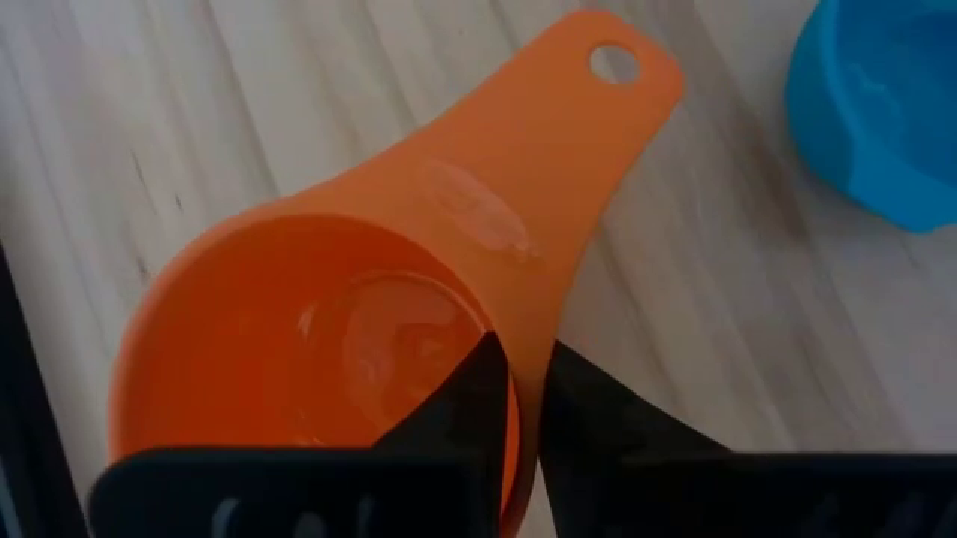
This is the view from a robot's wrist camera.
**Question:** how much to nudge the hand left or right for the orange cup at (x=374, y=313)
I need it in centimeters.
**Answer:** left: 3.9

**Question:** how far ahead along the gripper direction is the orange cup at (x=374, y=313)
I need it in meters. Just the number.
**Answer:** 0.021

